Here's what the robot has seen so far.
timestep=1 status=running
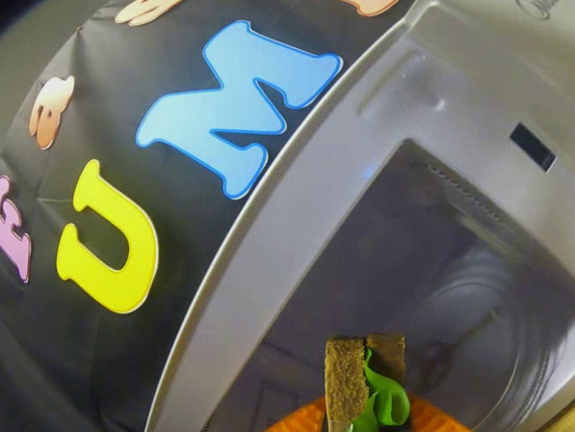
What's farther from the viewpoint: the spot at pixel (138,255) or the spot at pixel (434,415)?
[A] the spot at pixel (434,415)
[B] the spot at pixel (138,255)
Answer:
B
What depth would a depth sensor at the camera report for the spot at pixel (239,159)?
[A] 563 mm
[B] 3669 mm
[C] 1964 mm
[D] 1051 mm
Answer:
A
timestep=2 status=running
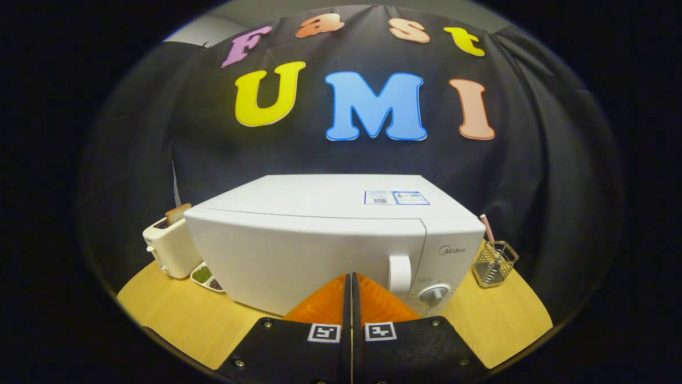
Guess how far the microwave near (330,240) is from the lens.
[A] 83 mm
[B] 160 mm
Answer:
B
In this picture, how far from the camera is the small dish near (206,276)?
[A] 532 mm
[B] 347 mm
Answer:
B
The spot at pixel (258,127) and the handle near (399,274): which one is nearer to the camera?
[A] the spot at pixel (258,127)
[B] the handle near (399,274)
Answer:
B
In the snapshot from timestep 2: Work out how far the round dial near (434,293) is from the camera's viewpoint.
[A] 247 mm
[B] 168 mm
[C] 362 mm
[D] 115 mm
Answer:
B
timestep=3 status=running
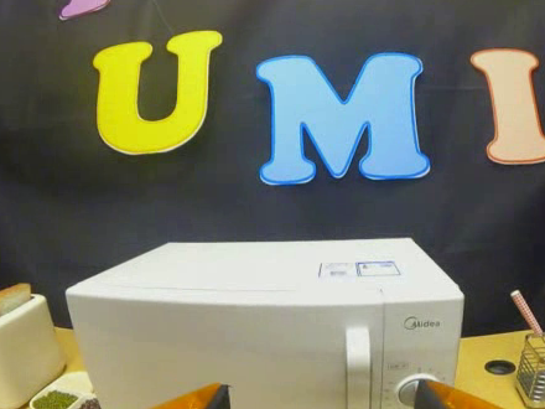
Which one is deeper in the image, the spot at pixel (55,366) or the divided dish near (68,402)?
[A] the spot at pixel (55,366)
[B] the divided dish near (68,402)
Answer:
A
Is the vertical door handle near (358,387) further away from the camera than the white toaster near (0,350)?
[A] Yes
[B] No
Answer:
B
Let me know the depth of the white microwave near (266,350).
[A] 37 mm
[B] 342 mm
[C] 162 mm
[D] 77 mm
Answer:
B
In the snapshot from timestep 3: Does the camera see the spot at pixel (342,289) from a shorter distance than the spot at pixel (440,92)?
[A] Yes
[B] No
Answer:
A
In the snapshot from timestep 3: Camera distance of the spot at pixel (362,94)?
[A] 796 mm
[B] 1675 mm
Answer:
A
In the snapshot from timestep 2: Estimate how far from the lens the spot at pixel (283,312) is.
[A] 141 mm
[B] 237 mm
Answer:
B
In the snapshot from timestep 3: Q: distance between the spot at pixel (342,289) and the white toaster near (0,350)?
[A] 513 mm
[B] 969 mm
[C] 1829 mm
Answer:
A
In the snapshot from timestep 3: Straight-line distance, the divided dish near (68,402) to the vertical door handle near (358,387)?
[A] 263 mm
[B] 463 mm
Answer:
B
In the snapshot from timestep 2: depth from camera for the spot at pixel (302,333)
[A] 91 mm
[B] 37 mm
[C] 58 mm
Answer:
C
